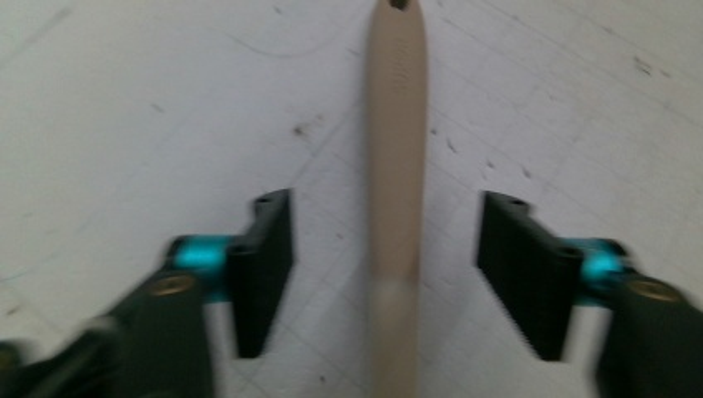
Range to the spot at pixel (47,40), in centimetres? 14.9 centimetres from the camera.
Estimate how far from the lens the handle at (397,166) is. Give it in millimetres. About 125 millimetres from the camera.
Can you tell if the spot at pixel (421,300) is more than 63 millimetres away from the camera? Yes.
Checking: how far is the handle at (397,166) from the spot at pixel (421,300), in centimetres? I'd say 4.6 centimetres.
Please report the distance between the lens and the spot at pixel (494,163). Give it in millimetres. Depth: 136 millimetres.
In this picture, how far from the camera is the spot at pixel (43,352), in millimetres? Looks like 114 millimetres.
